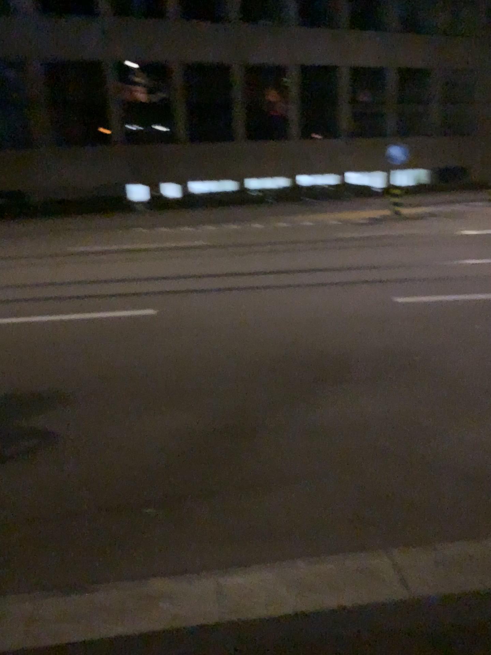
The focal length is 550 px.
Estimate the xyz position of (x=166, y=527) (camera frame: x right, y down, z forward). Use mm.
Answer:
(-385, 1017, 2703)

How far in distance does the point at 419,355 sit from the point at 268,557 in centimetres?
263

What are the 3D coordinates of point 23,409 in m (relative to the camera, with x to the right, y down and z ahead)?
(-1.67, 0.67, 4.14)

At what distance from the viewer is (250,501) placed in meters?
2.86

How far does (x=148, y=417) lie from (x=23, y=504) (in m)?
1.09

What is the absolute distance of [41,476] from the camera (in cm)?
323

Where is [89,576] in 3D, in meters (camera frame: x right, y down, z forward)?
(-0.67, 1.10, 2.37)

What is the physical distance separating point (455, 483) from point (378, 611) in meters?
1.14

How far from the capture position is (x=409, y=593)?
2072 mm

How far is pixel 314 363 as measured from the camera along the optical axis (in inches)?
180

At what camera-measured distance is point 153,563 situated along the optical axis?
2.44 m

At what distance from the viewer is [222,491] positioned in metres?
2.96

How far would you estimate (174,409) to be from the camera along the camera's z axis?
3967mm

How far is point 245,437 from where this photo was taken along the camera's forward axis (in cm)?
352

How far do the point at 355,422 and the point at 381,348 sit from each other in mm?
1285

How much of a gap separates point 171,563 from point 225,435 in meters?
1.20

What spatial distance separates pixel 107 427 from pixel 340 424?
1.57 metres

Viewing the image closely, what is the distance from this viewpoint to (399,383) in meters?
4.13
